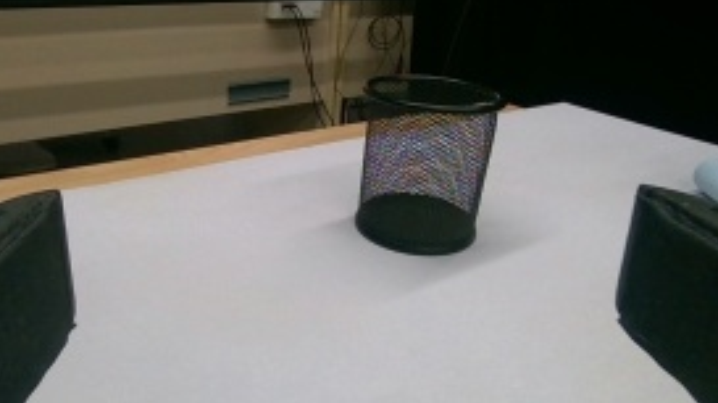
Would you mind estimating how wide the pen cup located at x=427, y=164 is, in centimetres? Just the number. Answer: 7.8
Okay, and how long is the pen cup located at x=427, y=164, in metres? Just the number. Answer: 0.127
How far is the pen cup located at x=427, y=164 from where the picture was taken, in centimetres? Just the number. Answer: 34.8
